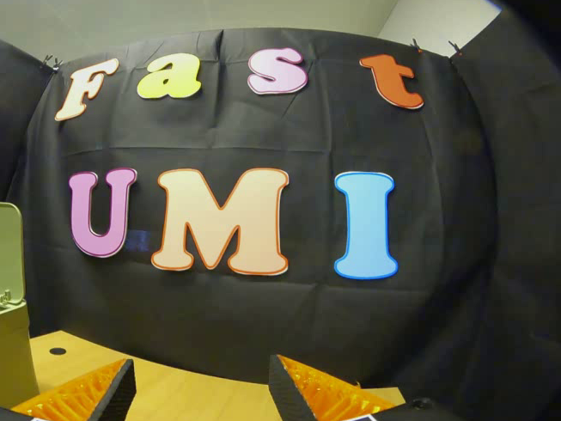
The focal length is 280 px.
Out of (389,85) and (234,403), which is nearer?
(234,403)

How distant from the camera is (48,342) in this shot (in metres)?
0.587

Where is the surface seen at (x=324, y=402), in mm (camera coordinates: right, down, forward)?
(25, 84, 89)

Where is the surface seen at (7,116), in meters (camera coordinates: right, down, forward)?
(-1.117, -0.575, 0.745)

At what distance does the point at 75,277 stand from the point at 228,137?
693 mm

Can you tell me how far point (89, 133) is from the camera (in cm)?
81.8

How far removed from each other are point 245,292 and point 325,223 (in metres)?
0.284

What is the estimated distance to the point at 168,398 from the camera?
19.16 inches

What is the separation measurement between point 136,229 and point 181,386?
20.36 inches

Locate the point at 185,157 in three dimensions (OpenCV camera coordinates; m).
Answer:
(-0.263, -0.181, 0.774)

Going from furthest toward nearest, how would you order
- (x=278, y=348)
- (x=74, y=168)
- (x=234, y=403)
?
(x=74, y=168)
(x=278, y=348)
(x=234, y=403)

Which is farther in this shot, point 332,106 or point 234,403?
point 332,106

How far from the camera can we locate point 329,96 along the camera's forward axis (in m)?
0.807

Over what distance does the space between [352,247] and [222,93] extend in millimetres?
650

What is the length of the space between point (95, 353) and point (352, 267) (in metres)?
0.813

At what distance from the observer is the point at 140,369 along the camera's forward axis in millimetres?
604

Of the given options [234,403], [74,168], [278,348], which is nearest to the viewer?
[234,403]

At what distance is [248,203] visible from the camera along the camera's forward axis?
0.733 meters

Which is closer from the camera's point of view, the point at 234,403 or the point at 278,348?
the point at 234,403

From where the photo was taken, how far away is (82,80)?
892mm

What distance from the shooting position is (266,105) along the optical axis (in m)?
0.812

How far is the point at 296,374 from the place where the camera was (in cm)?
11.6

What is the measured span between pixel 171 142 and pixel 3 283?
63.7 centimetres
